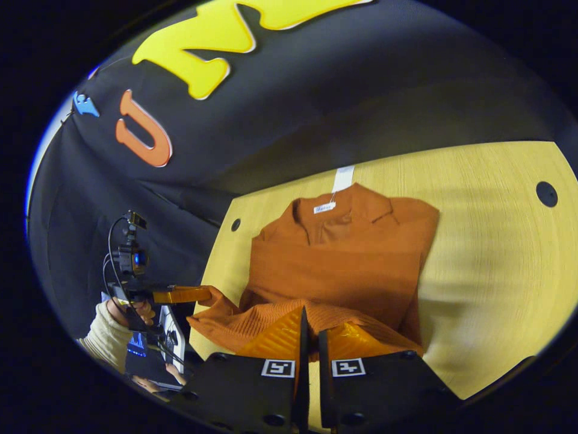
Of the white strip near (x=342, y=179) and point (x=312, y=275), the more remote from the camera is the white strip near (x=342, y=179).
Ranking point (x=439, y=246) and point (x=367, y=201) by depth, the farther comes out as point (x=367, y=201).
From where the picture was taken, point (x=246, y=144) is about 14.9 inches away.
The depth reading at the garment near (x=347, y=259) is 12.0 inches.
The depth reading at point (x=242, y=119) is 11.9 inches.
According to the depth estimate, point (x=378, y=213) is 12.1 inches from the camera.
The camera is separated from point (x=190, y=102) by 10.4 inches.
